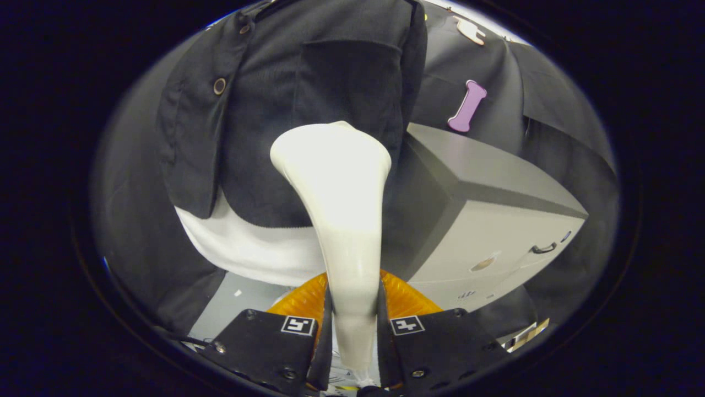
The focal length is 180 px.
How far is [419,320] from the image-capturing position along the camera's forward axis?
0.181ft

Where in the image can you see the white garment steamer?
(338, 220)

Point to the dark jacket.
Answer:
(308,110)

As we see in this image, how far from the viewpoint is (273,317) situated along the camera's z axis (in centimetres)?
5.3

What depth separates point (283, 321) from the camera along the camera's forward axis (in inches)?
2.07

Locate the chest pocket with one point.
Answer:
(346, 82)

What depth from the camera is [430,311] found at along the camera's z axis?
0.218ft

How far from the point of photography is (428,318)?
2.17 inches

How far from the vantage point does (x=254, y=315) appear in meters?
0.051
